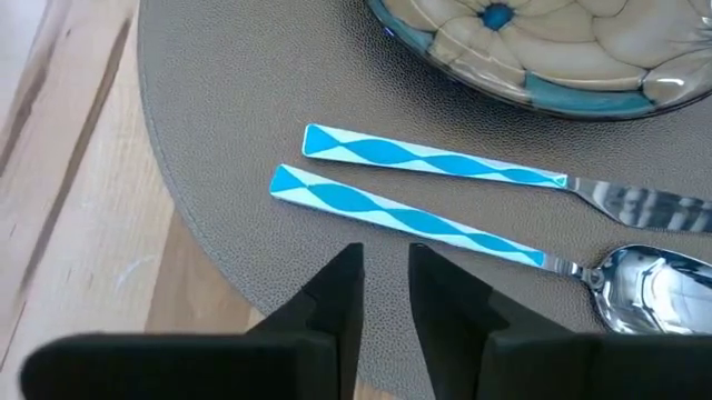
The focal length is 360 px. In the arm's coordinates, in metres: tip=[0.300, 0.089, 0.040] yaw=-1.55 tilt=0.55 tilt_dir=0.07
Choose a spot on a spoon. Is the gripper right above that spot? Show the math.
Spoon: pixel (412, 217)
Going straight down, the gripper lands at: (381, 263)
Error right in the image ≈ 0.013 m
Error up in the image ≈ 0.020 m
Image right, in the arm's axes = (cos(yaw), sin(yaw)) = (cos(-1.55), sin(-1.55)) = (0.021, -1.000)
Image up, in the arm's axes = (-sin(yaw), cos(yaw)) = (1.000, 0.021)
Move = error right × image right + error up × image up = 0.013 × (0.021, -1.000) + 0.020 × (1.000, 0.021) = (0.020, -0.013) m
Target = tip + move = (0.300, 0.089) + (0.020, -0.013) = (0.320, 0.076) m
Length of the move = √(0.020² + (-0.013)²) = 0.024 m
Lined up (within 0.02 m)? 0.024 ≥ 0.02, so no
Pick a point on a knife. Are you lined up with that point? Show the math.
Knife: pixel (433, 161)
Going straight down, the gripper lands at: (381, 263)
Error right in the image ≈ 0.024 m
Error up in the image ≈ 0.046 m
Image right, in the arm's axes = (cos(yaw), sin(yaw)) = (cos(-1.55), sin(-1.55)) = (0.021, -1.000)
Image up, in the arm's axes = (-sin(yaw), cos(yaw)) = (1.000, 0.021)
Move = error right × image right + error up × image up = 0.024 × (0.021, -1.000) + 0.046 × (1.000, 0.021) = (0.047, -0.023) m
Target = tip + move = (0.300, 0.089) + (0.047, -0.023) = (0.347, 0.066) m
Length of the move = √(0.047² + (-0.023)²) = 0.052 m
Lined up (within 0.02 m)? 0.052 ≥ 0.02, so no
